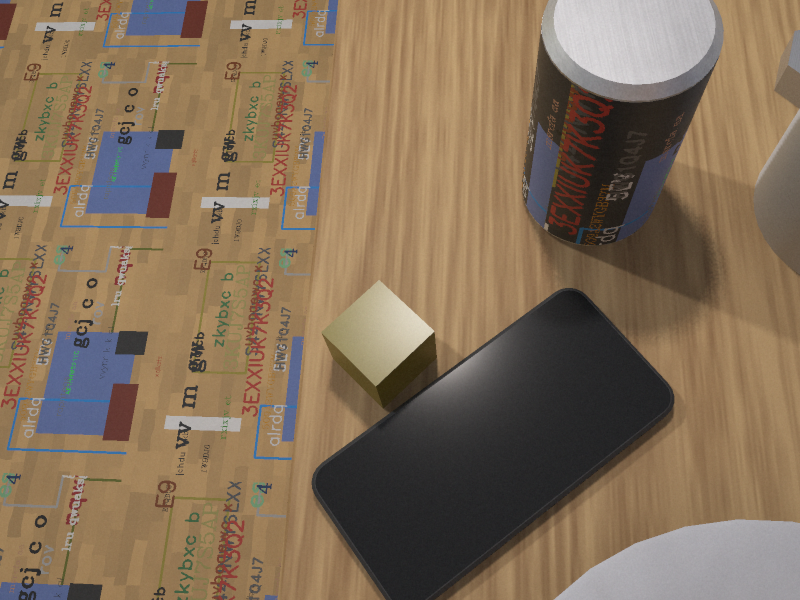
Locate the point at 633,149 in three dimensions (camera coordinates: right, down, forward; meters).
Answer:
(0.091, -0.059, 0.319)

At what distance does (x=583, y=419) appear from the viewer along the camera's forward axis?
35.9 cm

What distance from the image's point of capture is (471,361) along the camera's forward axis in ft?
1.223

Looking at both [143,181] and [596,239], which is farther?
[143,181]

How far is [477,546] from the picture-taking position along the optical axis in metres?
0.341

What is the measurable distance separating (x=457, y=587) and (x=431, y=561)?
16 mm

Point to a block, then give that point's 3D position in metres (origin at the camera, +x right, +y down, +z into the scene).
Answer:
(381, 343), at (-0.008, 0.019, 0.351)

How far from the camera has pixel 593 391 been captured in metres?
0.363

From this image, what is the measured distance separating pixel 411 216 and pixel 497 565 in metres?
0.172

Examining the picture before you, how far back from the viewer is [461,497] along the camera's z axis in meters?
0.349

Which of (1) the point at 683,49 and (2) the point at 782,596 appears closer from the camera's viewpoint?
(1) the point at 683,49

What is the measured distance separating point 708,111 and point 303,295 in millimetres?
741

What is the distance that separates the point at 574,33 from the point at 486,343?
0.142 meters

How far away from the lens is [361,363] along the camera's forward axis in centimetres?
34.8

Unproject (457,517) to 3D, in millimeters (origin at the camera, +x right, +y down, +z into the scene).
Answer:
(24, 92, 346)

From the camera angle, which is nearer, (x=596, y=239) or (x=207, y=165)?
(x=596, y=239)

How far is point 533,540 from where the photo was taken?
0.348 metres

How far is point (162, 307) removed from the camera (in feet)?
3.640
